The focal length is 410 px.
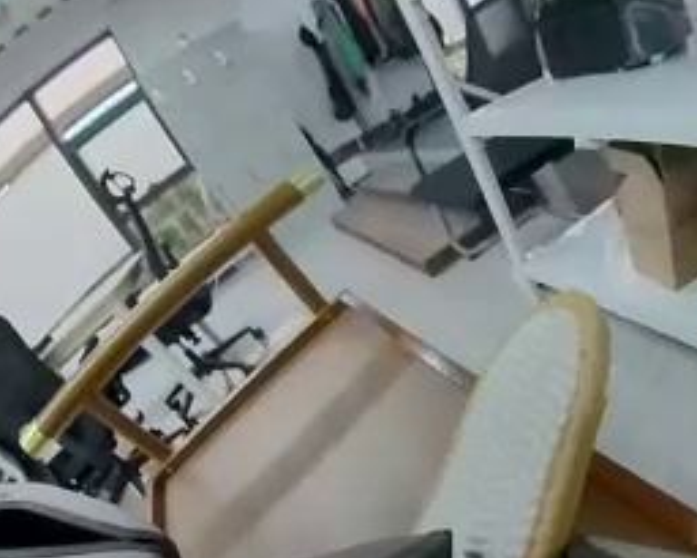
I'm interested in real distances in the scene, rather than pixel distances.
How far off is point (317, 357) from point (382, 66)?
4.050 meters

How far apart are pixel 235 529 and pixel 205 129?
3.700m

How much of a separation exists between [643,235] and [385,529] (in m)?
0.874

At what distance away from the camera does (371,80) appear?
382.5 cm

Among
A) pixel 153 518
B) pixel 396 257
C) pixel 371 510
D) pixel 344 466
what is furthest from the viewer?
pixel 396 257

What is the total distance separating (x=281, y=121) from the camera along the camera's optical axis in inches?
143.98

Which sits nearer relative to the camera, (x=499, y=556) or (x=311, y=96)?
(x=499, y=556)

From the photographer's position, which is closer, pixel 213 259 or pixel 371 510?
pixel 371 510

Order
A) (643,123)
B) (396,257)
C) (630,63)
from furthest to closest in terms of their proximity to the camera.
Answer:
(396,257) → (630,63) → (643,123)

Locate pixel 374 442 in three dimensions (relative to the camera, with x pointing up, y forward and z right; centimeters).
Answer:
(-10.8, 26.8, 1.3)

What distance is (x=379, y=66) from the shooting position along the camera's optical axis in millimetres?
3846

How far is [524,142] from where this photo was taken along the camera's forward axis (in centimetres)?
134.4

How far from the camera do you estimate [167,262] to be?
2.104 metres

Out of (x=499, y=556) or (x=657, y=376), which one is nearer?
(x=499, y=556)

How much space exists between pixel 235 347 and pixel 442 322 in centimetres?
150.9

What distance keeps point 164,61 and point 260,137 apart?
0.991 m

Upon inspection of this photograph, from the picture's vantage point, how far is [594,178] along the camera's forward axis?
1424 millimetres

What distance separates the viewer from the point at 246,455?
1.167ft

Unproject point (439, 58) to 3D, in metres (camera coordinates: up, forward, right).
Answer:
(0.557, 0.982, 0.195)

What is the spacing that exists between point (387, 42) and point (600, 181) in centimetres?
292.9

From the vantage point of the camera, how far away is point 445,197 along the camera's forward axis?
1.374 meters

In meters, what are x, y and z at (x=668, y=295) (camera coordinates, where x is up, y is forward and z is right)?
(-0.019, 0.748, 0.715)

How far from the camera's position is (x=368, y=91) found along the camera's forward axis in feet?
12.535
